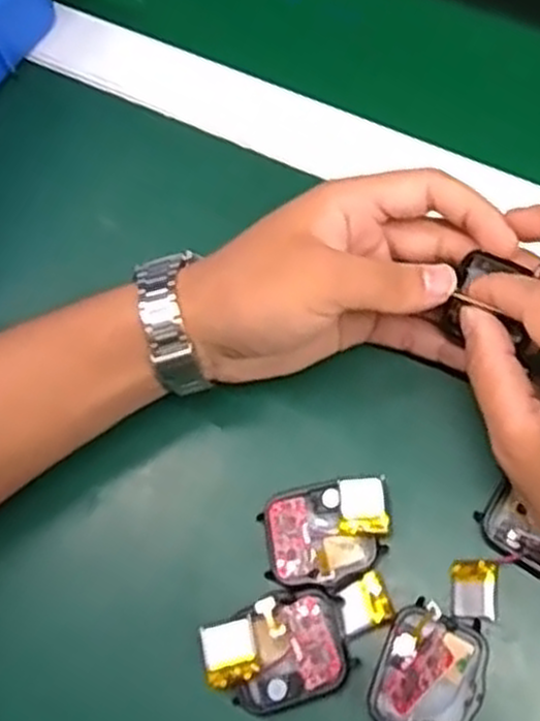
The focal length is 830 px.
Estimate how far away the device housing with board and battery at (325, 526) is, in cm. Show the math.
Opposite edges: (260, 518), (391, 518)
Real size ≈ 5.3 cm
Apparent size = 391 − 260 = 131 px
Depth = focal length × real size ÷ apparent size = 830 × 5.3 ÷ 131 = 33.6 cm
